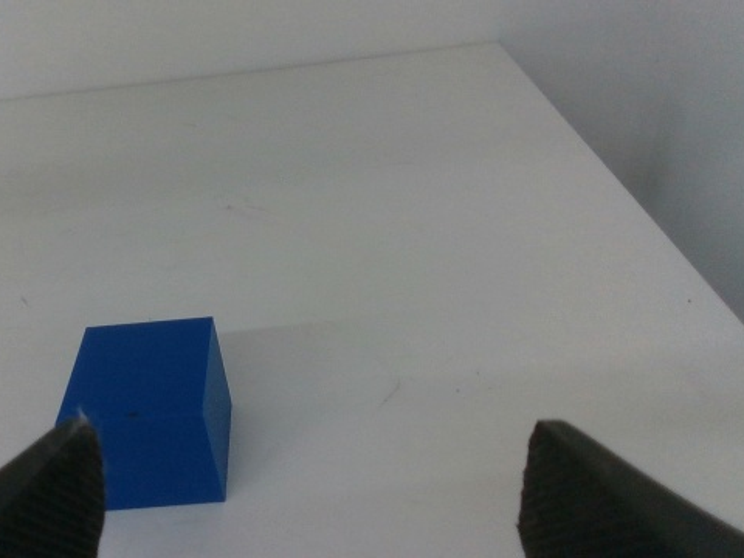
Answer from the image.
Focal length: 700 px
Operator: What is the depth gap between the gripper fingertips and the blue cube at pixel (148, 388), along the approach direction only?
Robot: 121 millimeters
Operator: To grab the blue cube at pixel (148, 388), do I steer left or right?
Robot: left
